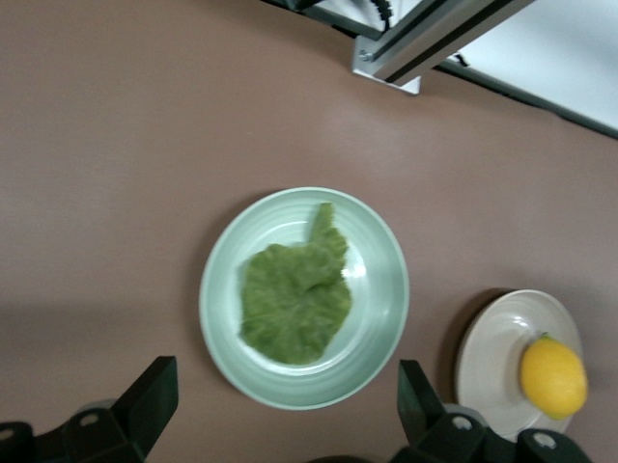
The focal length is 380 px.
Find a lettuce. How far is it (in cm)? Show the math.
Position in the image: (294, 304)
Edge pixels: (242, 284), (346, 284)
Size in pixels = 346 - 242 = 104 px
True size: about 9.7 cm
Depth = focal length * true size / size in pixels = 380 * 9.7 / 104 = 35.4 cm
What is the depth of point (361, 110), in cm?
38.7
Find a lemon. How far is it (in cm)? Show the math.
Position in the image: (551, 376)
Edge pixels: (531, 400), (576, 355)
Size in pixels = sqrt((576 - 531)^2 + (400 - 355)^2) = 64 px
True size: about 7.5 cm
Depth = focal length * true size / size in pixels = 380 * 7.5 / 64 = 44.5 cm
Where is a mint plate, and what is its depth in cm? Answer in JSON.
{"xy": [380, 289], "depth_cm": 37.5}
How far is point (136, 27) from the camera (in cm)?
30.9
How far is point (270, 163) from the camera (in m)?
0.350
